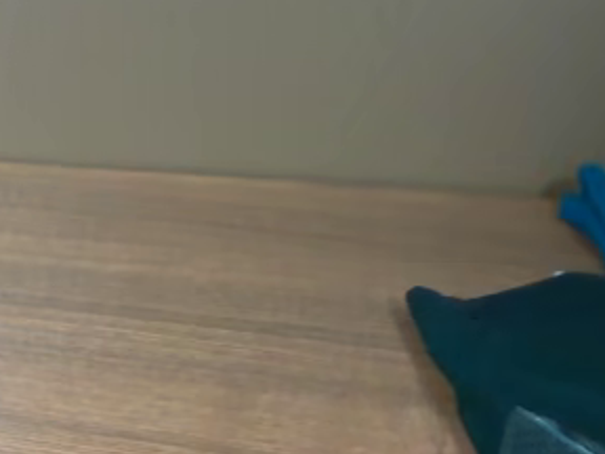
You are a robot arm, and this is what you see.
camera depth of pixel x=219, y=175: 62.8 cm
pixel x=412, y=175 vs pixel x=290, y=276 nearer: pixel x=290, y=276
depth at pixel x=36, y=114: 59.7 cm
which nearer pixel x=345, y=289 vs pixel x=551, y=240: pixel x=345, y=289
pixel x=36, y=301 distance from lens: 43.3 cm
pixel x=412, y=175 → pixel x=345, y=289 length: 18.5 cm
